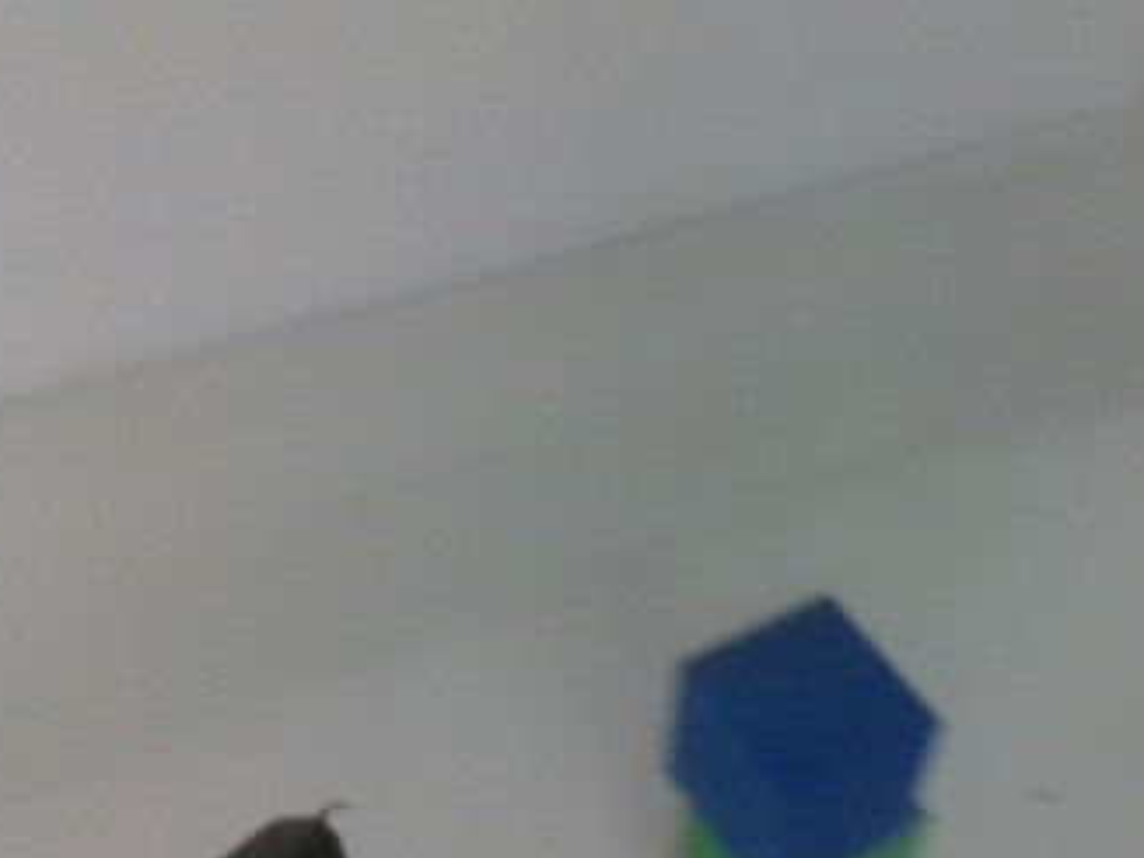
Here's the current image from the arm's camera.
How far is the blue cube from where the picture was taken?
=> Roughly 407 mm.
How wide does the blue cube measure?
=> roughly 66 mm
